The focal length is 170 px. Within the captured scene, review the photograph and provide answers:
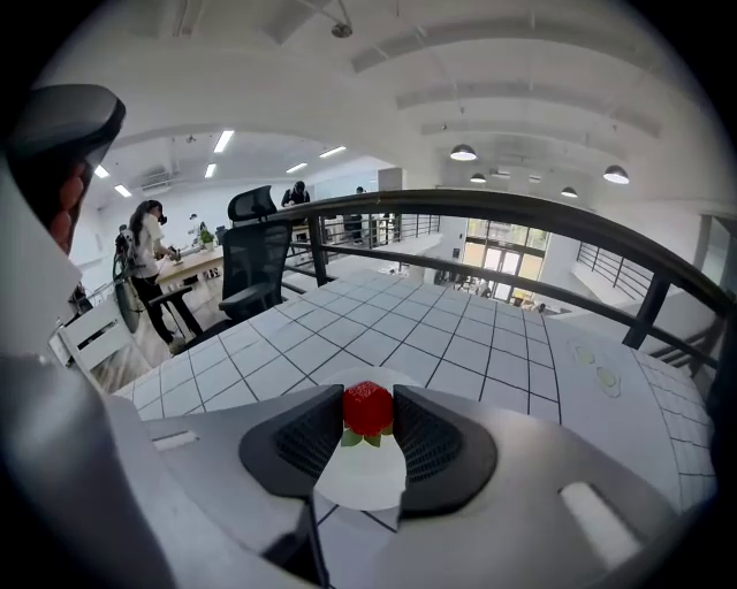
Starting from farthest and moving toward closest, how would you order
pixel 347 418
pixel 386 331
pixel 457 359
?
pixel 386 331 → pixel 457 359 → pixel 347 418

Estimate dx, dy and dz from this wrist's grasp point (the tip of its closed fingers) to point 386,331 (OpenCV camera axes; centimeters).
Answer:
(3.8, 0.8, 19.4)

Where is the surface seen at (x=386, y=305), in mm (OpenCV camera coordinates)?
(39, 18, 379)

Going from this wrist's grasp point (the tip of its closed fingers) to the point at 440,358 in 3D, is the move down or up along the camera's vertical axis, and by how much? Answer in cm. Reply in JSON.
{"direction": "down", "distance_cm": 3.7}

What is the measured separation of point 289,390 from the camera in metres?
0.195

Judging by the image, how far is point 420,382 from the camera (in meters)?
0.205

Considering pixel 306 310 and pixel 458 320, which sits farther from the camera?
pixel 306 310

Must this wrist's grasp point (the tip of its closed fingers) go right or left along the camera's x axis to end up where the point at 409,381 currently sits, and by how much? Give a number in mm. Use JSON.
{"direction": "right", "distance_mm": 55}

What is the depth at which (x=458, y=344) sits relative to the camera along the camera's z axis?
0.857 ft

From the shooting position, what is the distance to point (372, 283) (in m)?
0.486

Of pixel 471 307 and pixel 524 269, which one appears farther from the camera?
pixel 524 269

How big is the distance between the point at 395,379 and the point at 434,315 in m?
0.183

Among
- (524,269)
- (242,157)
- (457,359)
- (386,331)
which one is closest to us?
(457,359)

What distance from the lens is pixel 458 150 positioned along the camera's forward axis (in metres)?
2.409

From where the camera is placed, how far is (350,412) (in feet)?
0.304

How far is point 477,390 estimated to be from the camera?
0.184 meters

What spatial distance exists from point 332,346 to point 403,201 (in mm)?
492

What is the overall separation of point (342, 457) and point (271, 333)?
24.7cm

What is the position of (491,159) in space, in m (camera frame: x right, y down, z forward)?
(3.738, -4.228, 3.809)

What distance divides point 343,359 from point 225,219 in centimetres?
731.1

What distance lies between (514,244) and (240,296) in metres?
7.335

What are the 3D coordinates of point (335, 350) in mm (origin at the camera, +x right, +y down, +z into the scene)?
(-52, 83, 262)

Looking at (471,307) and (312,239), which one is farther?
(312,239)

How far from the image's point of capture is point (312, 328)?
31.2 centimetres

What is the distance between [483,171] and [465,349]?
669.7 centimetres

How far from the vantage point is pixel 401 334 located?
29.3 cm

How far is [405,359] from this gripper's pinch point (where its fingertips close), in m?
0.153
